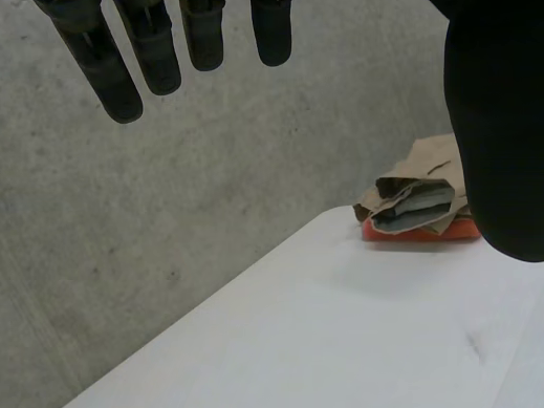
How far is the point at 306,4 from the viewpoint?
3.419ft

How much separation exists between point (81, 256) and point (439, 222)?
1.786 ft

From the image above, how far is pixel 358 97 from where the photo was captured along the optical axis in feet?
3.797

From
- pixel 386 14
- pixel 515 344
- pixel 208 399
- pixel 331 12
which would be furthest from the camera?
pixel 386 14

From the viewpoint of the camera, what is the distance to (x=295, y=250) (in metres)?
0.833

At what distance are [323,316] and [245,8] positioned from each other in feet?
2.276

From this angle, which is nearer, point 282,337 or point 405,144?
point 282,337

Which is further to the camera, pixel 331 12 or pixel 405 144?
pixel 405 144

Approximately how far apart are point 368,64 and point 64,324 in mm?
1022

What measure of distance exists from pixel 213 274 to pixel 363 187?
52.8 centimetres

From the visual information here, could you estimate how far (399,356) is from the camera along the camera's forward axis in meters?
0.419

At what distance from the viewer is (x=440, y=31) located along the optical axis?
1537mm

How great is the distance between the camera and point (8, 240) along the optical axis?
1.912ft

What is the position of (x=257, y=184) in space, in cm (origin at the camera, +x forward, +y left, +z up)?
(88.8, 3.1, 4.3)

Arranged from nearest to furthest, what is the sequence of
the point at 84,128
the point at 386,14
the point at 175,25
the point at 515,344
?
1. the point at 515,344
2. the point at 84,128
3. the point at 175,25
4. the point at 386,14

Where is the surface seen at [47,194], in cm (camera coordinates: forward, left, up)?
(62.0, 33.6, 1.4)

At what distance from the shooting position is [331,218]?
931mm

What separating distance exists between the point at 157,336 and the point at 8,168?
1.162 ft

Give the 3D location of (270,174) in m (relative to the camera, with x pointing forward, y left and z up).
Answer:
(0.915, 0.002, 0.065)

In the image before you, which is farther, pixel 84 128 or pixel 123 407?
pixel 84 128

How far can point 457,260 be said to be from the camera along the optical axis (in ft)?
1.786

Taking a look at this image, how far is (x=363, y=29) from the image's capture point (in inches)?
47.26

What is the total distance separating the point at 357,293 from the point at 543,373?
0.260m
